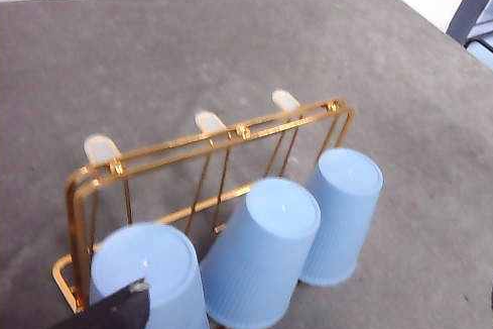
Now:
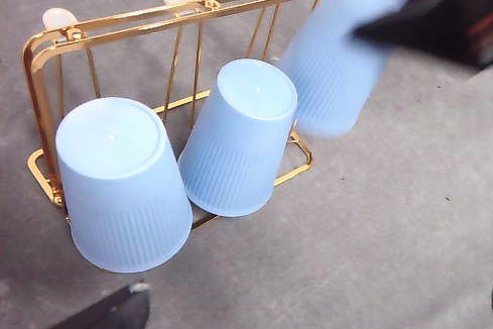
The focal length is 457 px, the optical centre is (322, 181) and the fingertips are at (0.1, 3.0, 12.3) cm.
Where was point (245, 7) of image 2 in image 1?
[274, 132]
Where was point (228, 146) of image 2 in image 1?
[253, 263]
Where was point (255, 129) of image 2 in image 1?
[280, 247]
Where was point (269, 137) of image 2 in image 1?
[292, 252]
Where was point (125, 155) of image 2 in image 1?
[157, 283]
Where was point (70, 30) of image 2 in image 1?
[112, 164]
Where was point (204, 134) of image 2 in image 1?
[230, 249]
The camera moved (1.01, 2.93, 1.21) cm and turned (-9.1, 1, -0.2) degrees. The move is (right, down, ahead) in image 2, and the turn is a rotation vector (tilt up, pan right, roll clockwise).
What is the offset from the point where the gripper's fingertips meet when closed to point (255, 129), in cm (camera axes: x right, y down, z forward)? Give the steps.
Same point in image 1: (280, 247)
Lens distortion: small
Corrected for the turn = (280, 247) rotated by (9.1, -1, 0.2) degrees = (272, 174)
Parallax in y = 174 - 129 = 45 px
Pixels from centre = 174 - 181 = -7 px
Depth = (focal length * move down - pixels from centre * move ahead) / parallax = (457 * 2.93 - (-7) * 1.21) / 45 = (1339.01 - (-8.47)) / 45 = 1347.48 / 45 = 29.9 cm
Right of the camera = (x - centre x) * depth / focal length = (255 - 322) * 29.9 / 457 = -4.4 cm
Down from the camera = (y - centre y) * depth / focal length = (129 - 181) * 29.9 / 457 = -3.4 cm
Offset = (right, down, depth) - fingertips = (-4.4, -3.4, 29.9) - (0.1, 3.0, 12.3) = (-4.5, -6.4, 17.6) cm
Between the fingers? no
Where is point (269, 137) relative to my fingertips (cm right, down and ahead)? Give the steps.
Same point in image 1: (292, 252)
Lens distortion: small
Corrected for the turn = (292, 252) rotated by (9.1, -1, 0.2) degrees = (284, 179)
Parallax in y = 179 - 137 = 42 px
Pixels from centre = 179 - 181 = -2 px
Depth = (focal length * move down - pixels from centre * move ahead) / parallax = (457 * 2.93 - (-2) * 1.21) / 42 = (1339.01 - (-2.42)) / 42 = 1341.43 / 42 = 31.9 cm
Right of the camera = (x - centre x) * depth / focal length = (269 - 322) * 31.9 / 457 = -3.7 cm
Down from the camera = (y - centre y) * depth / focal length = (137 - 181) * 31.9 / 457 = -3.1 cm
Offset = (right, down, depth) - fingertips = (-3.7, -3.1, 31.9) - (0.1, 3.0, 12.3) = (-3.8, -6.1, 19.6) cm
Between the fingers? no
